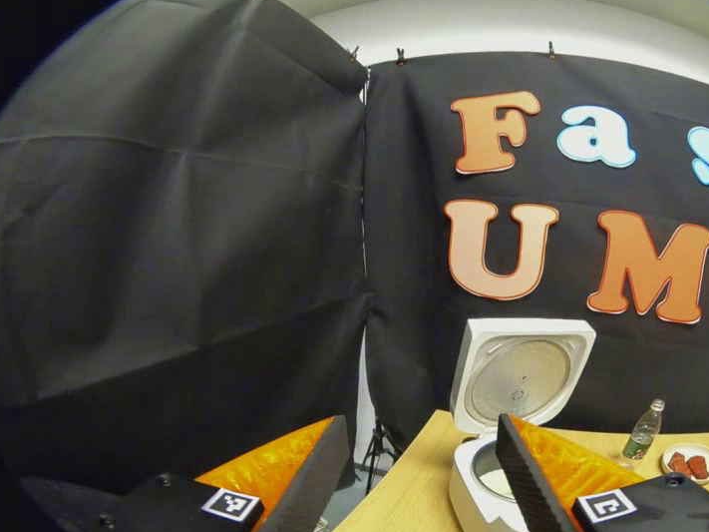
What's the distance between the spot at x=287, y=145 and the spot at x=562, y=496?
Options: 1.441 meters | 0.865 meters
Answer:
0.865 meters
How far does the camera sit from the spot at x=562, y=496?
Options: 0.056 meters | 0.083 meters
Answer:
0.056 meters
Find the distance between the spot at x=448, y=279 and the spot at x=456, y=277.
Options: 0.038 meters | 0.067 meters
Answer:
0.038 meters
Check whether the distance from the camera to the spot at x=243, y=174 exceeds 0.51 meters.
Options: Yes | No
Answer:
Yes
Between the spot at x=430, y=307 and the spot at x=243, y=174, what's the distance?
Options: 1.117 meters | 0.517 meters | 0.352 meters | 0.760 meters
Answer:
0.760 meters
